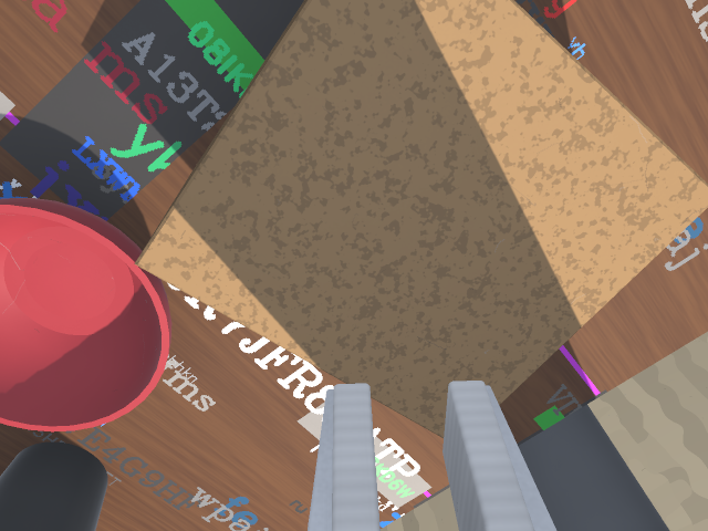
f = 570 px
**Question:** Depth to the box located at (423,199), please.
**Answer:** 16 cm

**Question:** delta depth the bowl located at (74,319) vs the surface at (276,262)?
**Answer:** 10 cm

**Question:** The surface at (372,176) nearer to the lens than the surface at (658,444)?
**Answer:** yes

